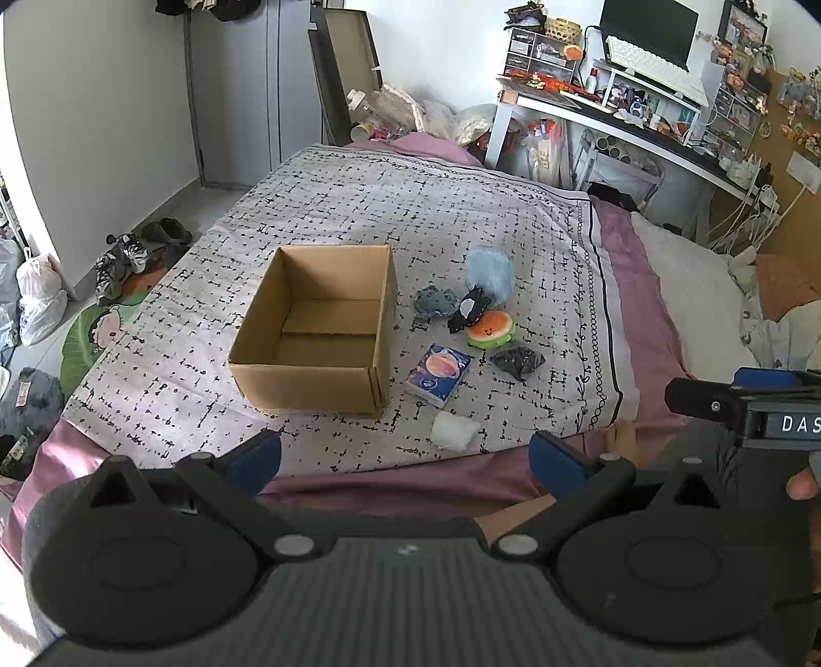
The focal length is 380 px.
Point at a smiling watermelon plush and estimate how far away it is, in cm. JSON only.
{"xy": [494, 330], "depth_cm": 46.5}
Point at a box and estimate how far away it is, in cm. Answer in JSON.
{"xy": [312, 346], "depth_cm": 47.9}
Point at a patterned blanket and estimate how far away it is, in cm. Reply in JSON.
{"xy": [160, 397], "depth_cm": 40.6}
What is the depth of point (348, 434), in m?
0.403
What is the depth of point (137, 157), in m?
1.171
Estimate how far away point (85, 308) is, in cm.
105.5
